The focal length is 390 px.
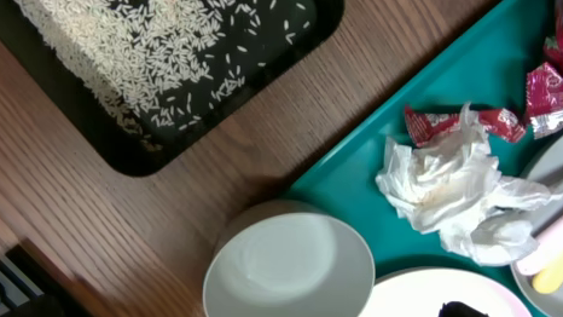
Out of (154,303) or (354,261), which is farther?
(154,303)

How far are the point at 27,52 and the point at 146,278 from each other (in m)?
0.193

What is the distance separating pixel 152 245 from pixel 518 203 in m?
0.268

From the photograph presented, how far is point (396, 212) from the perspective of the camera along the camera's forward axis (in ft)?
0.991

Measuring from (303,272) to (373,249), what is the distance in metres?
0.060

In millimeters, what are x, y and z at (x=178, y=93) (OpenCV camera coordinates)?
(-76, -47, 286)

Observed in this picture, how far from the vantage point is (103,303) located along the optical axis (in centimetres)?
32.0

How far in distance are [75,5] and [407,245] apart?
0.307 m

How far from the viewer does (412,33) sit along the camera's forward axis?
292mm

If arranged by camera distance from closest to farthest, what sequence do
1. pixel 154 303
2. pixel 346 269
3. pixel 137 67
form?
1. pixel 137 67
2. pixel 346 269
3. pixel 154 303

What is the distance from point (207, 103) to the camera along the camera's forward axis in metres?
0.289

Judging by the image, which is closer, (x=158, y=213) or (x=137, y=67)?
(x=137, y=67)

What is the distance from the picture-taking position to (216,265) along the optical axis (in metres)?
0.281

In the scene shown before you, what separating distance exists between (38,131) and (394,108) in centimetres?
26.7

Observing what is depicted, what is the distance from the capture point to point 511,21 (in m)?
0.289

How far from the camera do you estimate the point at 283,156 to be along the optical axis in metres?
0.305

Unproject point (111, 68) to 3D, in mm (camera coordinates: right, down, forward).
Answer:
(-123, -65, 277)

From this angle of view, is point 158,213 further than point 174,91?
Yes

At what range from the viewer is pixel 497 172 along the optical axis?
0.818 feet

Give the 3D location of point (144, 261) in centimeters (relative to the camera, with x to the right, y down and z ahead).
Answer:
(-11.4, 8.6, 31.5)

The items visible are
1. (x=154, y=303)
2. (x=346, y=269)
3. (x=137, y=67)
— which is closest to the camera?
(x=137, y=67)

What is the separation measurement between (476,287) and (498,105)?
145 millimetres

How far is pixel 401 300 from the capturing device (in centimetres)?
33.0
